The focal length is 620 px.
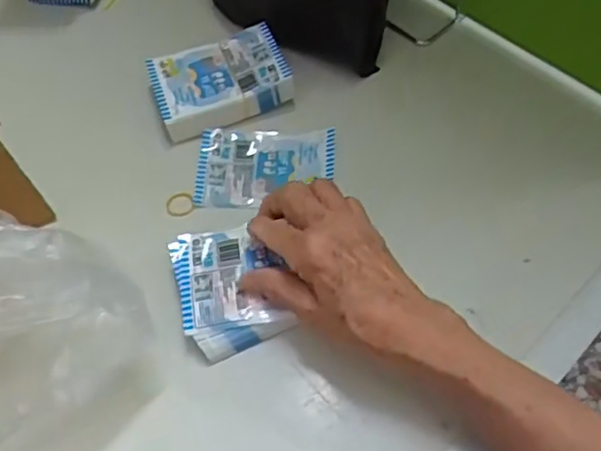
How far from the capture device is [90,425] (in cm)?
36.5

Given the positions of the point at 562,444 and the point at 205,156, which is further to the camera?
the point at 205,156

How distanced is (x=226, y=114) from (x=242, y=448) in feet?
0.807

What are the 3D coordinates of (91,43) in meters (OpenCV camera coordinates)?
(-0.198, -0.172, 0.589)

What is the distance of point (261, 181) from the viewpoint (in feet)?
1.548

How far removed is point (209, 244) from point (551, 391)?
0.755 feet

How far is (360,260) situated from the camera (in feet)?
1.170

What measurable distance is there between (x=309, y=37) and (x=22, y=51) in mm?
277

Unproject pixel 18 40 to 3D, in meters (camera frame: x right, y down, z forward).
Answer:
(-0.263, -0.172, 0.580)

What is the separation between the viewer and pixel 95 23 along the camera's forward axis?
581 mm

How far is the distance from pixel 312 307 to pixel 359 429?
87 mm

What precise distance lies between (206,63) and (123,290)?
0.761 feet

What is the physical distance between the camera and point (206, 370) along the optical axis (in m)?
0.403

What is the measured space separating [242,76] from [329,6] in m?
0.090

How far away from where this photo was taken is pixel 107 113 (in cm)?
58.8

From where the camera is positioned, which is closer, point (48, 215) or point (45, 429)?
point (45, 429)

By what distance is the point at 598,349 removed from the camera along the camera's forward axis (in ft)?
3.422

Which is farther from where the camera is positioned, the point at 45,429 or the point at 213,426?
the point at 213,426

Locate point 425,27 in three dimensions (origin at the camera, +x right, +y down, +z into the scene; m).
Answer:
(0.109, -0.172, 0.541)

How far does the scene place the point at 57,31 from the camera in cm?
58.4

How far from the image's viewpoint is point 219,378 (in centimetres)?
40.3

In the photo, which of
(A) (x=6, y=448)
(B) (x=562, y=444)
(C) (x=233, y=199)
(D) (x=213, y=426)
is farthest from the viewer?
(C) (x=233, y=199)

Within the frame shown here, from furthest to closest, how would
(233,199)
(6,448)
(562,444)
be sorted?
(233,199) → (6,448) → (562,444)
